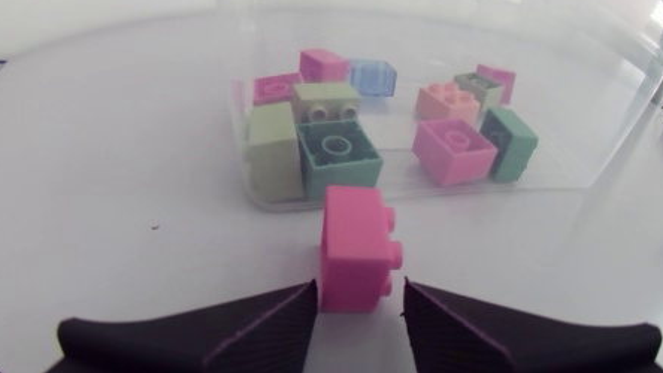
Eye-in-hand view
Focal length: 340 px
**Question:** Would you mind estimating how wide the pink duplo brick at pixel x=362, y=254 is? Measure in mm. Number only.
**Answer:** 24

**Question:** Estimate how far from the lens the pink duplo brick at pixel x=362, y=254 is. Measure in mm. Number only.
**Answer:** 92

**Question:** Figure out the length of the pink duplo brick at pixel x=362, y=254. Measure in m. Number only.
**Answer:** 0.043

